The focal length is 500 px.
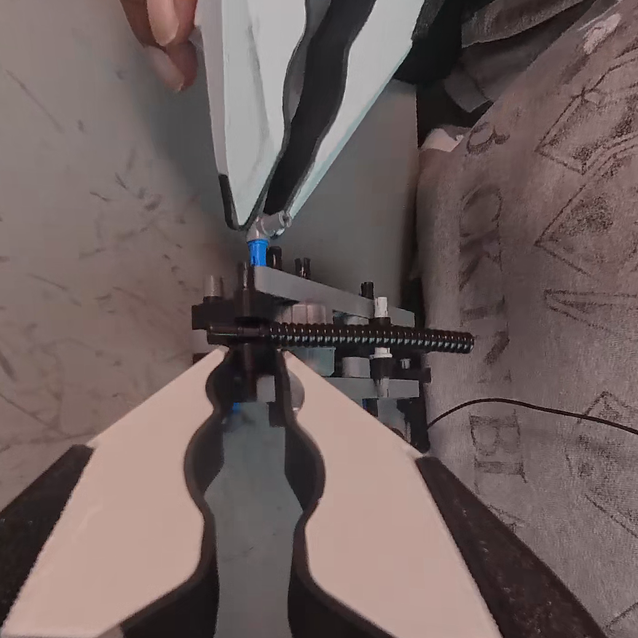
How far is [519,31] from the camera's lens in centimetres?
128.8

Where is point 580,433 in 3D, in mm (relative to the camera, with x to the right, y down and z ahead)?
(119, 57, 240)

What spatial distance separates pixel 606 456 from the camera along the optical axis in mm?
232

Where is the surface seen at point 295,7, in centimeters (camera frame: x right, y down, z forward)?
(-0.7, -7.1, 13.2)

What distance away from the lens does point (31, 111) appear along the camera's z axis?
0.157m

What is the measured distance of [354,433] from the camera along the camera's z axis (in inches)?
3.94

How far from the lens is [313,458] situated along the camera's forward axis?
0.093 meters

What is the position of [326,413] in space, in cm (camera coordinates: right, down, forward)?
(0.1, 2.1, 10.6)

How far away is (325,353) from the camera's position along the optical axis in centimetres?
17.3

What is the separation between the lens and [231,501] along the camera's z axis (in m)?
0.192

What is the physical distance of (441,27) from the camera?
36.2 cm

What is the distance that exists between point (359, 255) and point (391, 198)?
0.055m

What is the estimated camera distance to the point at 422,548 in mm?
73
